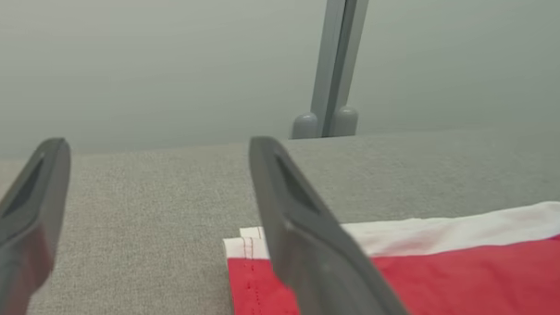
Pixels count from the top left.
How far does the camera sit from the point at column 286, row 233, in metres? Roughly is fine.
roughly 0.08 metres
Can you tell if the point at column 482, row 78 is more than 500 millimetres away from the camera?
yes
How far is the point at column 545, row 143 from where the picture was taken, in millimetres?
roughly 499 millimetres
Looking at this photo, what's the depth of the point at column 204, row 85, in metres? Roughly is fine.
roughly 0.69 metres
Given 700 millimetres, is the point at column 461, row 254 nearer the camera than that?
yes
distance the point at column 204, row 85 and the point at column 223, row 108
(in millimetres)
roughly 54 millimetres
